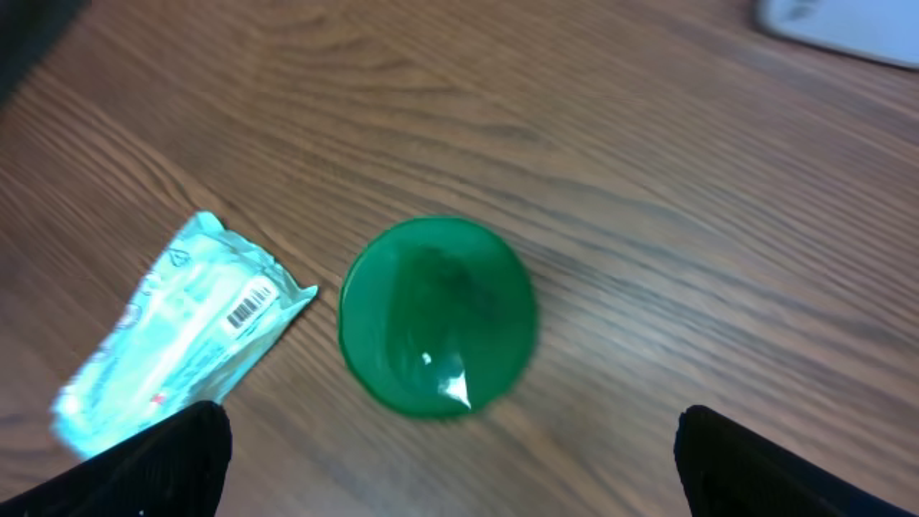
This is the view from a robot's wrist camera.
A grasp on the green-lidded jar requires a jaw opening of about 63 mm.
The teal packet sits 228 mm from the camera.
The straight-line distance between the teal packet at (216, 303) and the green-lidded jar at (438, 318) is 139 mm.
